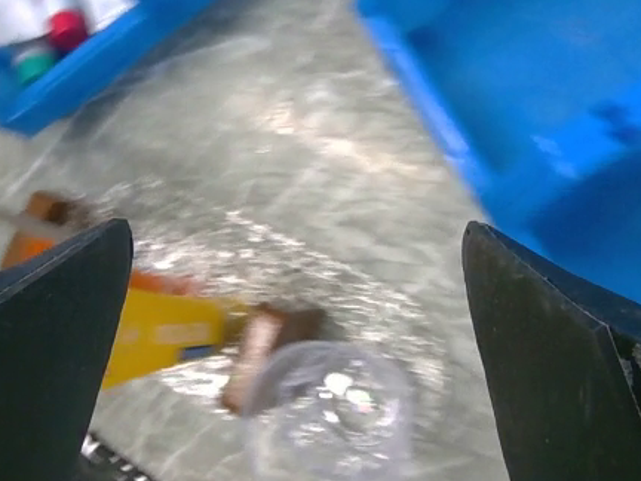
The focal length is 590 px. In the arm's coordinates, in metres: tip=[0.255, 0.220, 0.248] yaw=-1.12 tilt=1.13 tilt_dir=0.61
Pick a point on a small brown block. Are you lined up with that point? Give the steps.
Small brown block: pixel (272, 328)
Going straight down, the gripper lands at: (431, 274)
Gap right in the picture ≈ -0.072 m
Gap up in the picture ≈ -0.031 m
Picture right, in the arm's axes = (cos(yaw), sin(yaw)) = (cos(-1.12), sin(-1.12)) = (0.436, -0.900)
Picture up, in the arm's axes = (-sin(yaw), cos(yaw)) = (0.900, 0.436)
Move = gap right × picture right + gap up × picture up = -0.072 × (0.436, -0.900) + (-0.031) × (0.900, 0.436) = (-0.059, 0.051) m
Target = tip + move = (0.255, 0.220) + (-0.059, 0.051) = (0.196, 0.271) m
Length of the move = √((-0.059)² + 0.051²) = 0.078 m
Lined up (within 0.02 m)? 0.078 ≥ 0.02, so no
